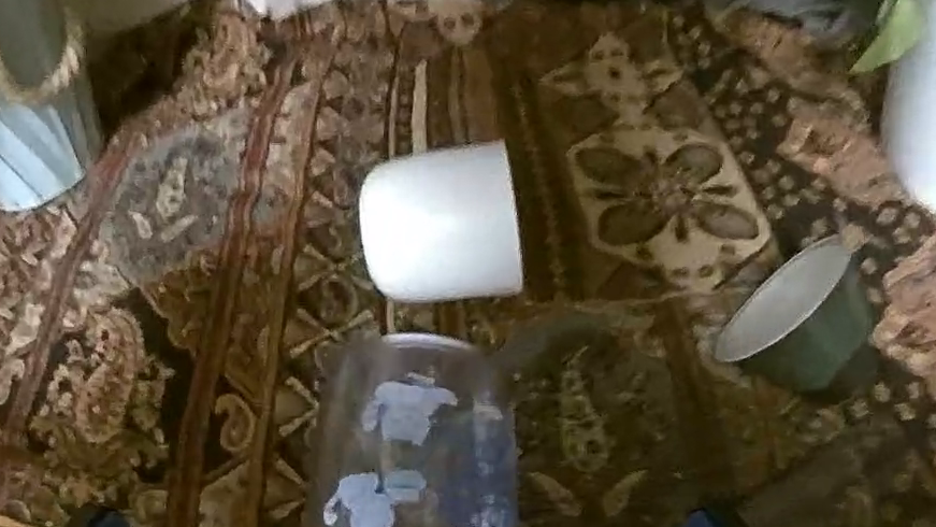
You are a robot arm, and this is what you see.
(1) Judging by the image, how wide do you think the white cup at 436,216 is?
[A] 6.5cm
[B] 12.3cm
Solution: A
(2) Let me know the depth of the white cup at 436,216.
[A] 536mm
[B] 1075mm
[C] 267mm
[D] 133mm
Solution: C
